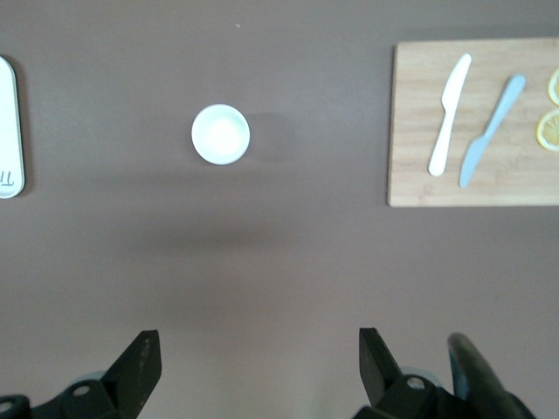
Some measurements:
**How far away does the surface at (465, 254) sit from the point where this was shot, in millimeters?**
approximately 550 millimeters

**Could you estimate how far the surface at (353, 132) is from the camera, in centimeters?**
approximately 51.4 centimeters

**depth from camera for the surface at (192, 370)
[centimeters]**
approximately 61.2 centimeters

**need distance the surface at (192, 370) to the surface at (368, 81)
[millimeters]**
approximately 575 millimeters

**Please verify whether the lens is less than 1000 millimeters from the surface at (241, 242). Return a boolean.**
true

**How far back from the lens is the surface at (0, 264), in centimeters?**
approximately 57.8 centimeters

